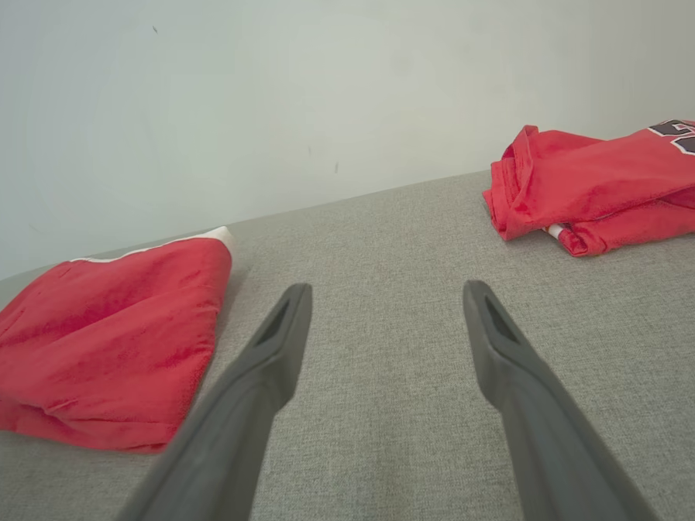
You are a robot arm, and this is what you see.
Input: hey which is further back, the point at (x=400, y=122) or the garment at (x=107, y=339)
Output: the point at (x=400, y=122)
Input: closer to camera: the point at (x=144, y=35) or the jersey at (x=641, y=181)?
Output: the jersey at (x=641, y=181)
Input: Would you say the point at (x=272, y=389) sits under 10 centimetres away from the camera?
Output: yes
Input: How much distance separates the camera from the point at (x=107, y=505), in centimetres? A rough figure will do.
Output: 20 centimetres
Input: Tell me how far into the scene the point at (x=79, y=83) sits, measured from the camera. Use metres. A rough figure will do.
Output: 0.63 metres
